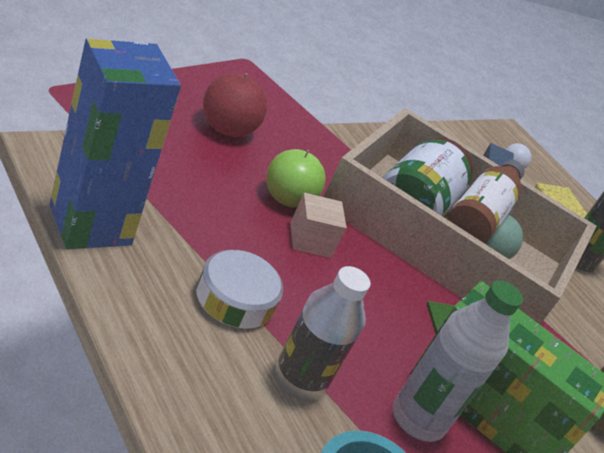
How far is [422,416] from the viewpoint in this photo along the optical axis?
0.801 meters

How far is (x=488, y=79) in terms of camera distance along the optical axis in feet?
10.415

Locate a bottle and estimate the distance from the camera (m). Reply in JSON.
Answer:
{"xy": [322, 336], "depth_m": 0.751}

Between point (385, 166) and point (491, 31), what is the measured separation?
8.539 feet

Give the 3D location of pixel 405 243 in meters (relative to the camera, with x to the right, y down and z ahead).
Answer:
(0.126, 0.021, 1.018)

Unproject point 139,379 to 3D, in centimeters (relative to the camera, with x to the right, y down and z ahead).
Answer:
(-14.6, 13.7, 75.5)

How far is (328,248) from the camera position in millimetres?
972

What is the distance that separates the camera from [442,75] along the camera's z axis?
305.9cm

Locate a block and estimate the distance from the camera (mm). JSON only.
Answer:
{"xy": [318, 225], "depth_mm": 949}

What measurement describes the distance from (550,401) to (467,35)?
9.349 feet

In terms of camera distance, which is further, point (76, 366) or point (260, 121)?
point (76, 366)

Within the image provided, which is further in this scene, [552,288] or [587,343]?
[587,343]

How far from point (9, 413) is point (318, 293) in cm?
86.7

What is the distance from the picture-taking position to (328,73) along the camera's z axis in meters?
2.755

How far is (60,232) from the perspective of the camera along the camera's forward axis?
33.74 inches

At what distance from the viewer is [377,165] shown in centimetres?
116.7

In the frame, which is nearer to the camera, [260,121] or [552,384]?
[552,384]

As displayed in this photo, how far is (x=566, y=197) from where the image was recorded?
4.085 feet

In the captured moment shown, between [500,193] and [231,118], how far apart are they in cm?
34.2
